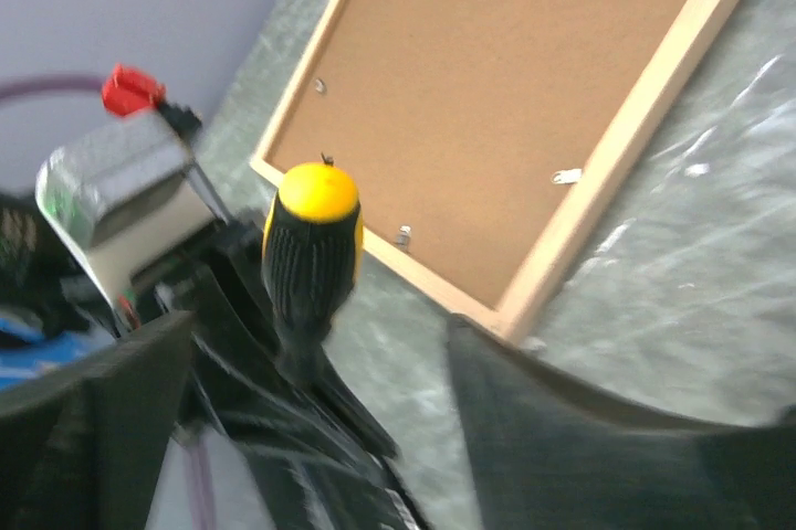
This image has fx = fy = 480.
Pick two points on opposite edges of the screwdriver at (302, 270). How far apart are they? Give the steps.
Physical size ≈ 2.8 cm
Edges: (262, 268), (356, 274)
Size in pixels = √((356 - 262)² + (274 - 268)²) = 94 px
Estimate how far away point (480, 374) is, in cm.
10.1
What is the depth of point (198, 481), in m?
0.465
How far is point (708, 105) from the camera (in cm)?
24.9
